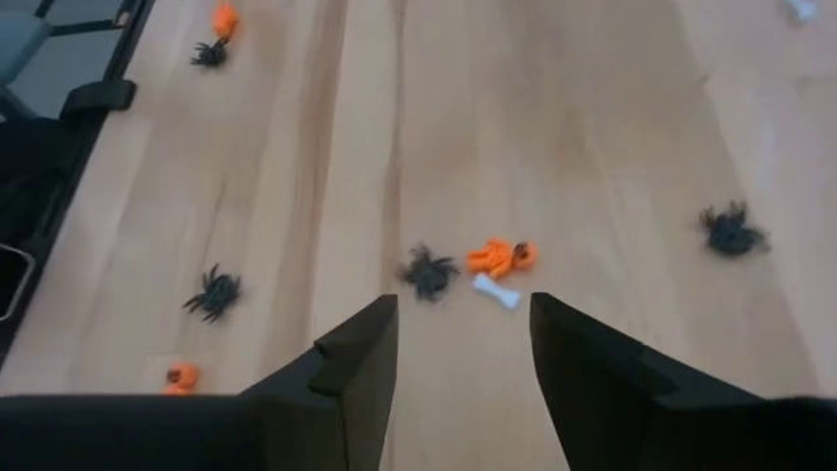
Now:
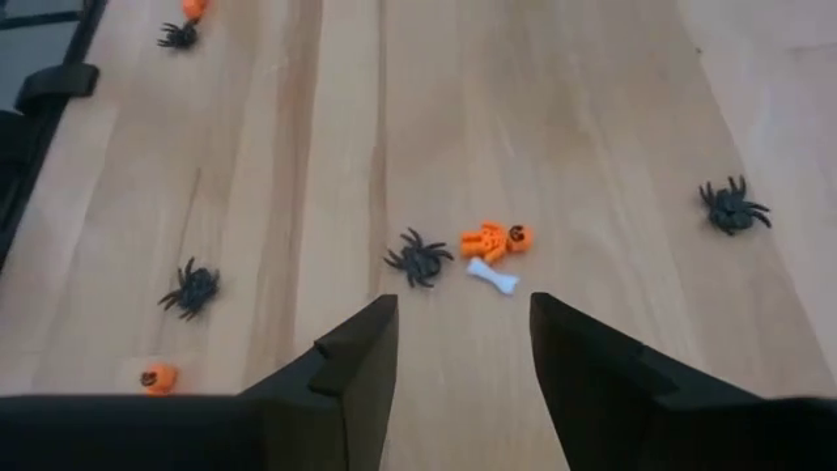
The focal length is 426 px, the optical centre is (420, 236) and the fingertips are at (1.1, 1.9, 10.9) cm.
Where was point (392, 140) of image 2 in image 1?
[406, 158]
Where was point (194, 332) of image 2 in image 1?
[215, 335]
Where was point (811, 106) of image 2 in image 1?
[813, 136]
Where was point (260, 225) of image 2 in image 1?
[280, 235]
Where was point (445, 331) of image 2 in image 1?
[450, 343]
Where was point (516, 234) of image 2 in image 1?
[521, 252]
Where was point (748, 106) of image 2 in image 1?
[751, 134]
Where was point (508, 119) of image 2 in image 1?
[517, 141]
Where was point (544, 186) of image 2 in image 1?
[550, 206]
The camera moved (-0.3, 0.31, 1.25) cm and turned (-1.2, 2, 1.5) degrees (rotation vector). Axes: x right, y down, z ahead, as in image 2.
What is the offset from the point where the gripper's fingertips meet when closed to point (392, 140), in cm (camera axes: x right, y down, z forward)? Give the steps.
Same point in image 1: (406, 158)
Lens distortion: small
With the camera's turn undone = (406, 158) rotated by (1.2, -2, -1.5) degrees = (389, 149)
Shift in y = 149 - 140 = 9 px, too small to triangulate
Depth ≈ 26.0 cm
Right of the camera = (x - centre x) * depth / focal length = (392 - 420) * 26.0 / 426 = -1.7 cm
Down from the camera = (y - centre y) * depth / focal length = (140 - 236) * 26.0 / 426 = -5.9 cm
Offset = (right, down, depth) - fingertips = (-1.7, -5.9, 26.0) - (1.1, 1.9, 10.9) = (-2.8, -7.8, 15.1) cm
Between the fingers? no
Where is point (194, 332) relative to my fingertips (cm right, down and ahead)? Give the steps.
Same point in image 1: (215, 335)
Lens distortion: small
With the camera's turn undone = (215, 335) rotated by (1.2, -2, -1.5) degrees = (200, 333)
Shift in x = 200 - 194 = 6 px, too small to triangulate
Depth ≈ 22.9 cm
Right of the camera ≈ -12.3 cm
Down from the camera ≈ 5.2 cm
Offset = (right, down, depth) - fingertips = (-12.3, 5.2, 22.9) - (1.1, 1.9, 10.9) = (-13.4, 3.3, 12.0) cm
Between the fingers? no
